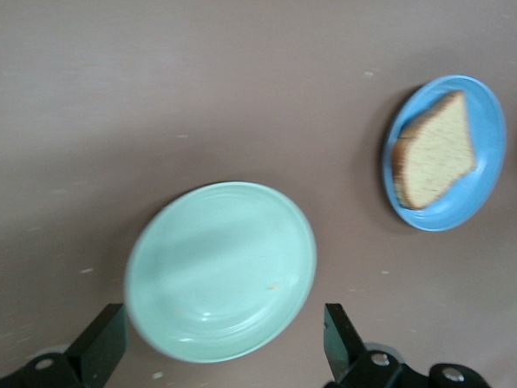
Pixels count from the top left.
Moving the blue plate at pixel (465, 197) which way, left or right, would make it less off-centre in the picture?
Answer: Left.
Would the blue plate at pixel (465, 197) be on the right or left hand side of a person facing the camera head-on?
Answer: Left.
